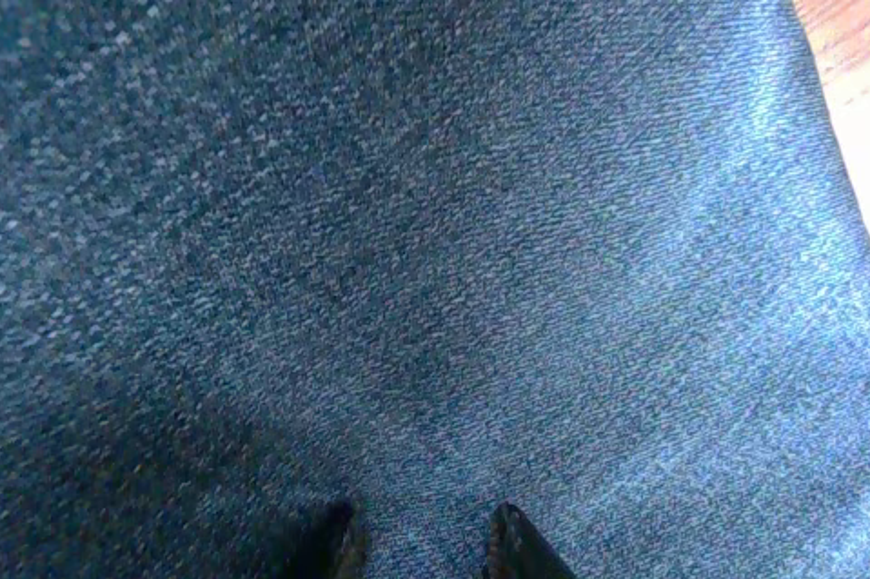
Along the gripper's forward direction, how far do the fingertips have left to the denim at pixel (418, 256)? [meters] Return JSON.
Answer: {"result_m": 0.010}
